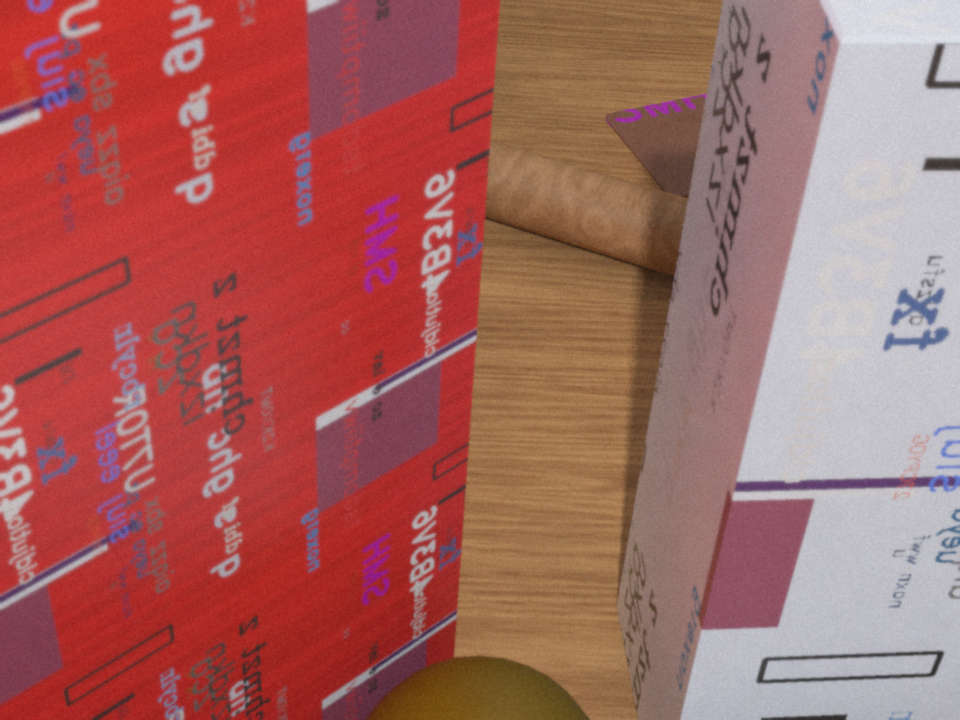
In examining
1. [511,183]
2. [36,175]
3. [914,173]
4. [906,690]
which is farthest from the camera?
[511,183]

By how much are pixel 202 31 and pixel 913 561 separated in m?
0.180

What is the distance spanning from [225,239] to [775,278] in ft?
0.302

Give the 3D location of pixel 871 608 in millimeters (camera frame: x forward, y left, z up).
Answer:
(325, -79, -50)

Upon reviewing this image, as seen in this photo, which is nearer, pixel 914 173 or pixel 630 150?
pixel 914 173

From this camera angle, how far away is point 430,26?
0.244m

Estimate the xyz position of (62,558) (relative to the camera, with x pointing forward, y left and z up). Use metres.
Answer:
(0.252, 0.066, -0.031)

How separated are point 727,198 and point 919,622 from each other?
100 mm

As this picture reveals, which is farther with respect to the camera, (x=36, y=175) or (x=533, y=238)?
(x=533, y=238)

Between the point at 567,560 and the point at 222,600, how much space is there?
15.8 centimetres

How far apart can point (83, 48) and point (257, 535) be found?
0.110m

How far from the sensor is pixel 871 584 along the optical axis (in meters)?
0.319

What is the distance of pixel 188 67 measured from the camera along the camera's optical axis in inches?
8.47

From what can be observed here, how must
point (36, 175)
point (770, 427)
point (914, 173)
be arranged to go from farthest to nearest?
point (770, 427) → point (914, 173) → point (36, 175)

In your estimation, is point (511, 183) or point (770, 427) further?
point (511, 183)

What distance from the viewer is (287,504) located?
0.942 feet

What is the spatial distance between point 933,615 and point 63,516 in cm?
17.9

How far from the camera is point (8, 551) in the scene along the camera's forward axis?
0.796 feet

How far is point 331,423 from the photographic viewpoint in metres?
0.283

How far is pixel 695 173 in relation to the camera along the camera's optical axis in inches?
12.71

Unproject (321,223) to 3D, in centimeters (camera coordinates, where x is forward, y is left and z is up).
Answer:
(25.2, 2.5, 2.1)

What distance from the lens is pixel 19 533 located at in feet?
0.794

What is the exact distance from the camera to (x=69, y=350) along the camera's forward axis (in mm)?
229
